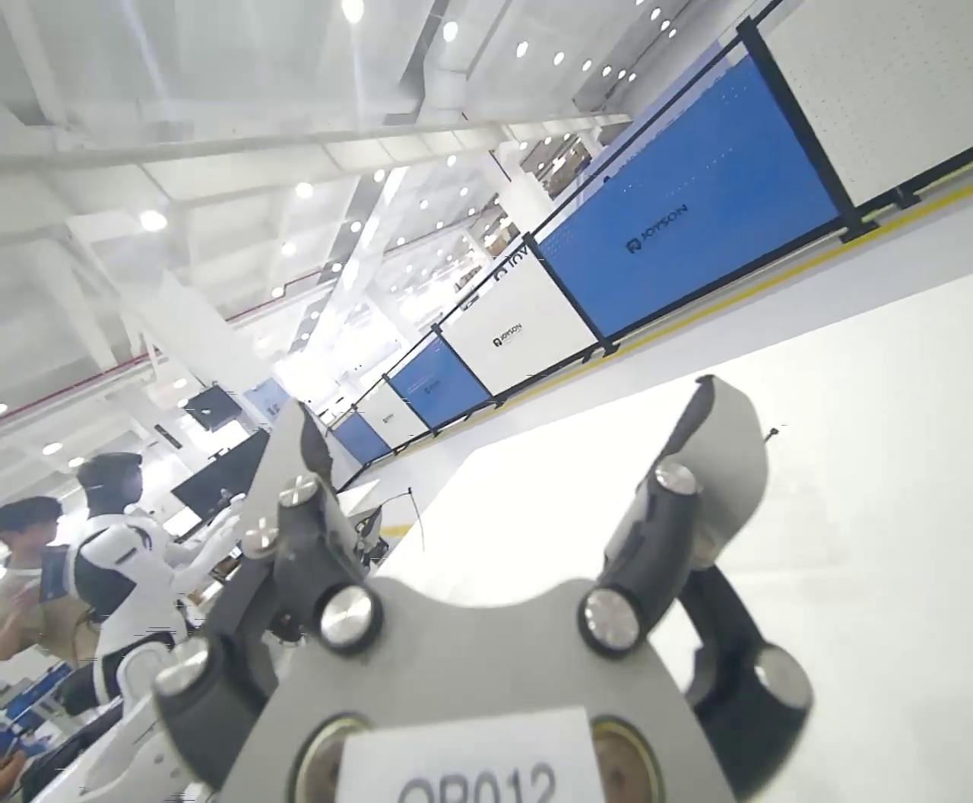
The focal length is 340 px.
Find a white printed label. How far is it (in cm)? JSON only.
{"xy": [464, 760], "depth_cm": 4.5}
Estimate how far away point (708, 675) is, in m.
0.06
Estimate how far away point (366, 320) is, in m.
5.36
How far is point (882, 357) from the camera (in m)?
0.32
